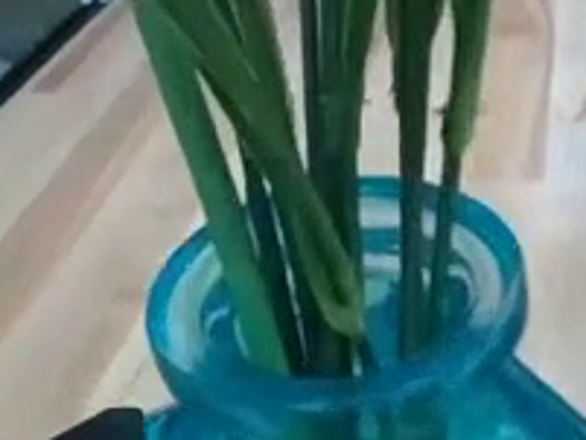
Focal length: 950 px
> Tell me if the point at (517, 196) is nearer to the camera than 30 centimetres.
No.
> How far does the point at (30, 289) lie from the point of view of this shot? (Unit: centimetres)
Looks like 35.3 centimetres.
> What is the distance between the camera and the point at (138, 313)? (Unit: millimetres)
Roughly 329 millimetres from the viewpoint.
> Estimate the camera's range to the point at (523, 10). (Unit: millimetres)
The depth is 505 millimetres.
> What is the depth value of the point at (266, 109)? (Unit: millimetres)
It's about 97 millimetres away.
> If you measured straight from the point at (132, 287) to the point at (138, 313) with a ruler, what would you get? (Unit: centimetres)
Just about 1.7 centimetres.
